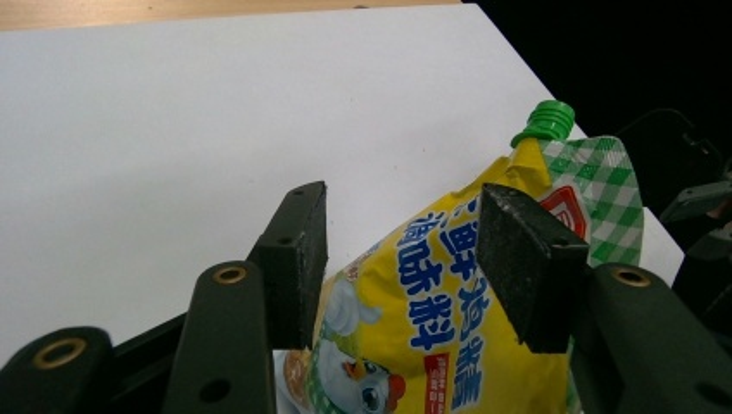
Which would the camera see as farther away: the surface at x=133, y=366 or the cap at pixel x=546, y=121? Tell me briefly.
=> The cap at pixel x=546, y=121 is more distant.
The surface at x=85, y=99 is how far from the camera? Round it. Tell me briefly.
=> Approximately 25 cm.
How far would I have to move to get from the cap at pixel x=546, y=121 to the surface at x=389, y=59 in a straight line? Round it. Tell me briefly.
=> Roughly 32 cm.
